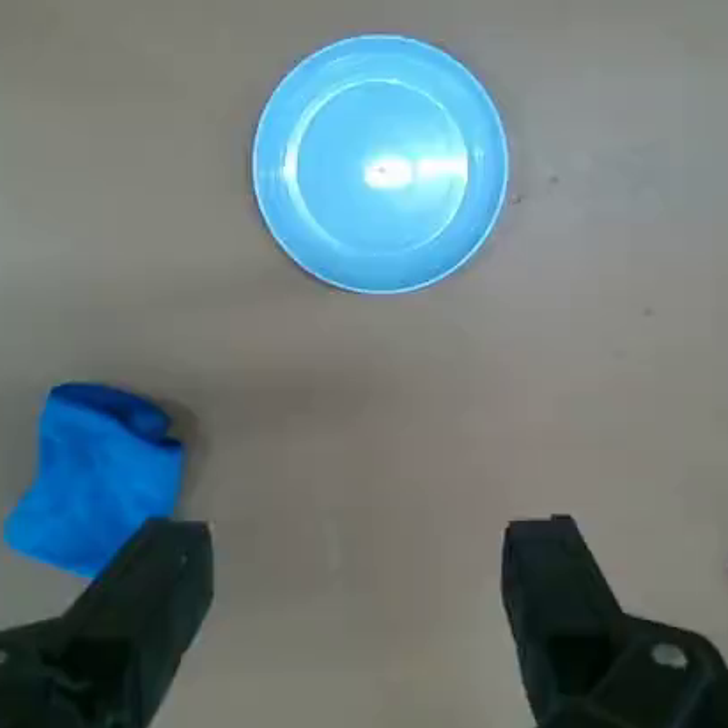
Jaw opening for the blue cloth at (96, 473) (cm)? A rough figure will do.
about 11 cm
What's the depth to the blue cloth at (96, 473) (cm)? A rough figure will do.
about 55 cm
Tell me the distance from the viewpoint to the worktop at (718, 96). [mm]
about 550 mm
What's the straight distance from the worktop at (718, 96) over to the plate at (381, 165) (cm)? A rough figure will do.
about 28 cm
